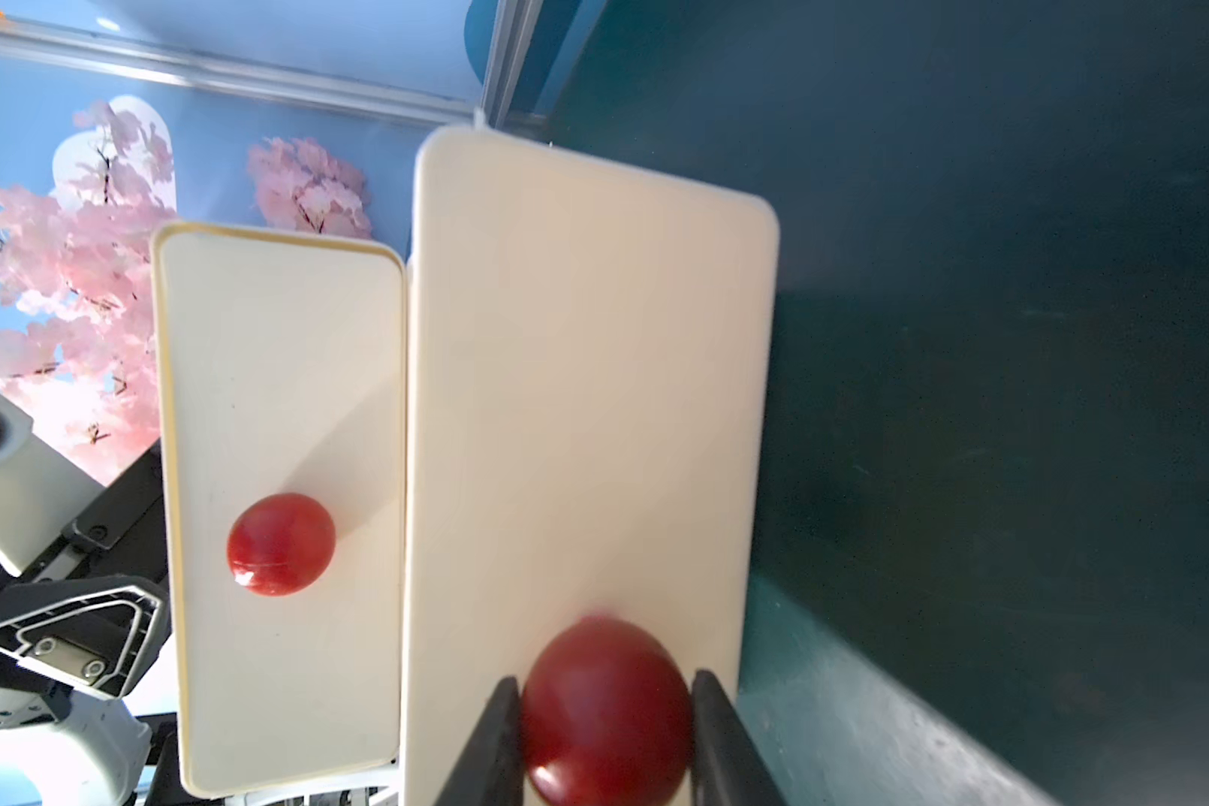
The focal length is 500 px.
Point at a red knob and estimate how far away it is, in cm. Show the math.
Pixel: (606, 716)
Edge pixels: (523, 726), (692, 722)
Size in pixels = sqrt((692 - 523)^2 + (726 - 722)^2) = 169 px
True size: about 2.9 cm
Depth = focal length * true size / size in pixels = 500 * 2.9 / 169 = 8.6 cm
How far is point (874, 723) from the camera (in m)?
0.16
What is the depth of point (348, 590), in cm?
18.7
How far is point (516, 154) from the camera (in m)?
0.10
